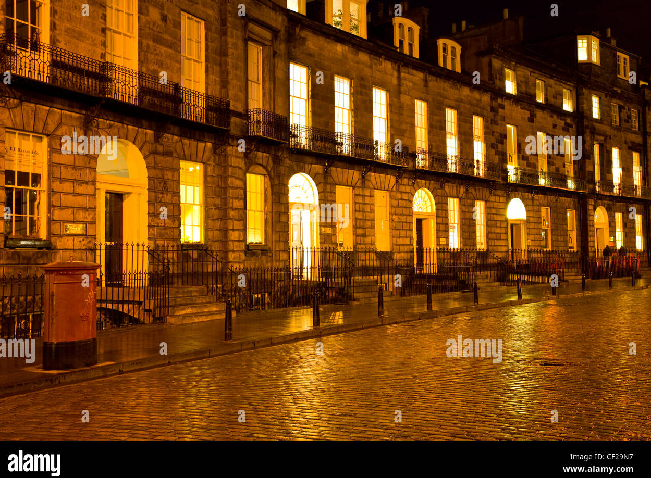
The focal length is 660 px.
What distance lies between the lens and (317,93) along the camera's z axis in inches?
1015

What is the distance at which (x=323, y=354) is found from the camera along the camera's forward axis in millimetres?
11722

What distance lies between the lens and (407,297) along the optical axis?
24.7 metres

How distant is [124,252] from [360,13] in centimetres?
1593

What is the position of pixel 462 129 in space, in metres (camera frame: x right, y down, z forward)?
(6.95, -5.56, 33.70)

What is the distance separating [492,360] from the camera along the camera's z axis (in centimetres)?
1066

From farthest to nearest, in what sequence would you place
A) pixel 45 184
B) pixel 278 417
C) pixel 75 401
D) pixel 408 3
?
1. pixel 408 3
2. pixel 45 184
3. pixel 75 401
4. pixel 278 417

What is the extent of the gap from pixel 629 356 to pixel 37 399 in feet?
29.5

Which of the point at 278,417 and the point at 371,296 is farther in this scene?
the point at 371,296

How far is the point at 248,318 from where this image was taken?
57.7ft

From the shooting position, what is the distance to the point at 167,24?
19.3 m

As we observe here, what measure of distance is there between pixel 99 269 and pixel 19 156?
3.60 m

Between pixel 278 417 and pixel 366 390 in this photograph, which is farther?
pixel 366 390

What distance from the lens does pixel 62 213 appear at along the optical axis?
51.8 feet

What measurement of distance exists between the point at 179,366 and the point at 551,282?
21129 millimetres

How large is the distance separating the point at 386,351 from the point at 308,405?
4568 millimetres

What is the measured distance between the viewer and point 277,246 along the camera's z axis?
23.1 metres

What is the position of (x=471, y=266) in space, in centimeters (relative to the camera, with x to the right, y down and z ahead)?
(632, 119, 2869)

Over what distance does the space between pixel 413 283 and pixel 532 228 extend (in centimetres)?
1437

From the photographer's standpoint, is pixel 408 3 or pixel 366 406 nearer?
pixel 366 406

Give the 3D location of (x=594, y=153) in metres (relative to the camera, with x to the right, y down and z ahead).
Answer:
(17.99, -5.69, 44.25)

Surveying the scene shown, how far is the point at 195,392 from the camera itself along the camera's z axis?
855 centimetres

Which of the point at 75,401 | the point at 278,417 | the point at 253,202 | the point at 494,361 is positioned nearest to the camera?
the point at 278,417
